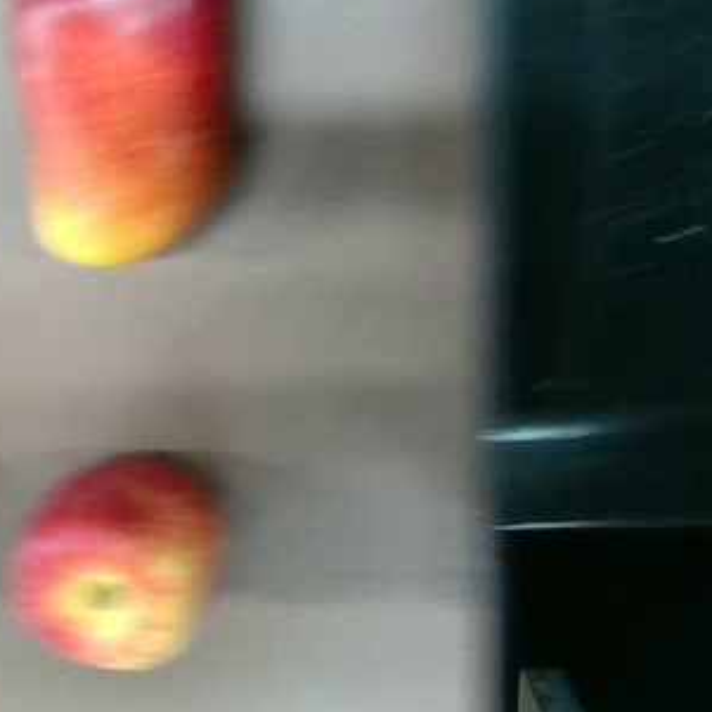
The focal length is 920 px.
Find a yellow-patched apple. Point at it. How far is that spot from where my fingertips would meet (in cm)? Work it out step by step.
Where the fingertips would meet: at (255, 695), depth: about 16.4 cm
Yellow-patched apple: at (117, 561), depth: about 30.8 cm
Ahead = object depth - fingertip depth = 30.8 - 16.4 = 14.4 cm
Right of the fingertips: about -5.5 cm
Down from the fingertips: about 0.9 cm
Straight-line distance = sqrt(ahead^2 + right^2 + down^2) = sqrt(14.4^2 + (-5.5)^2 + 0.9^2) = 15.4 cm
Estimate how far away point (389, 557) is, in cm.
37.2
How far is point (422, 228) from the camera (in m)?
0.315
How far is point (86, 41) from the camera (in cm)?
24.3
